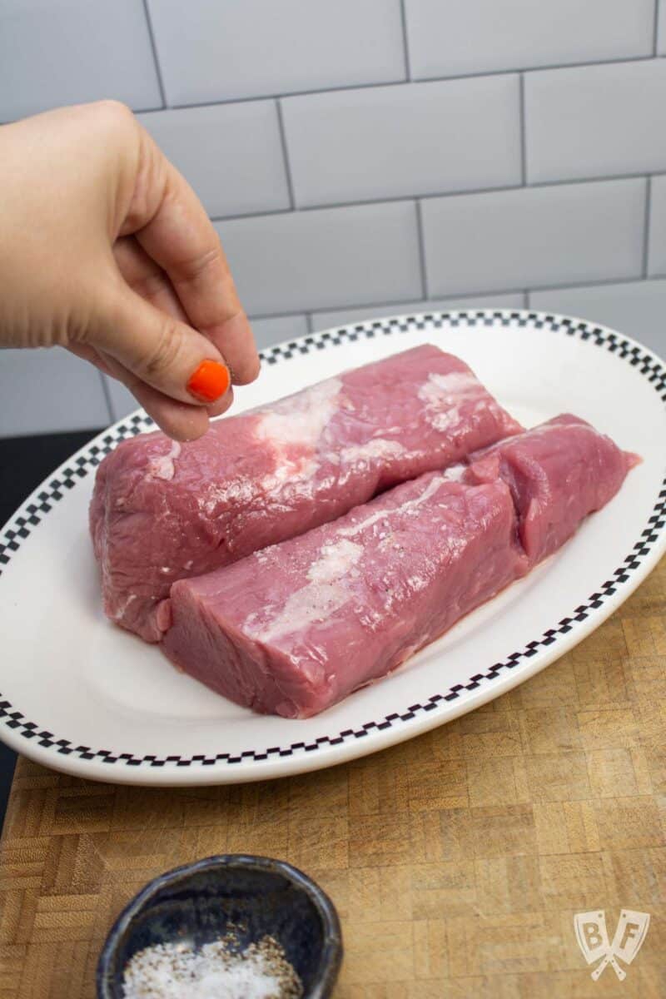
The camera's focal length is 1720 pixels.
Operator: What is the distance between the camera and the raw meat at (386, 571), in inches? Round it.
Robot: 23
